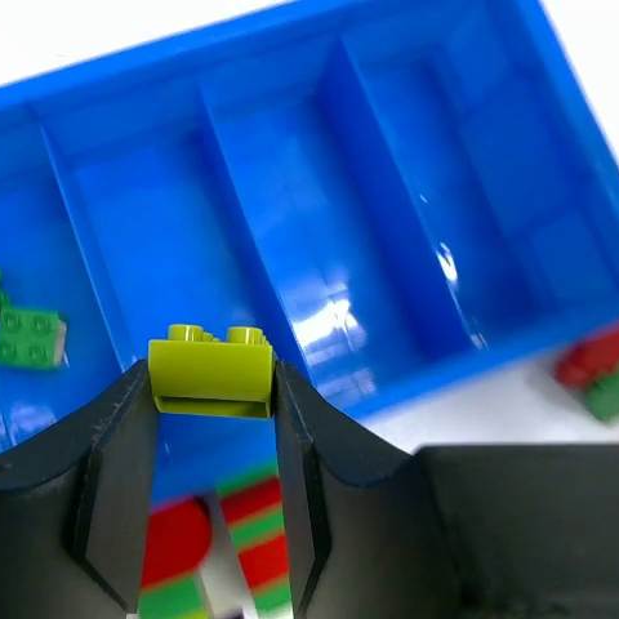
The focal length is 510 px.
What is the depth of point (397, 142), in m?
0.320
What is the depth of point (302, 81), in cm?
30.2
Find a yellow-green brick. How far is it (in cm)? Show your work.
Position in the image: (209, 370)
Endpoints: (148, 368), (273, 373)
Size in the image = sqrt((273 - 148)^2 + (373 - 368)^2) = 125 px
True size ≈ 3.2 cm
Depth = focal length * true size / size in the image = 510 * 3.2 / 125 = 13.1 cm
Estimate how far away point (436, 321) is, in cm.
27.5
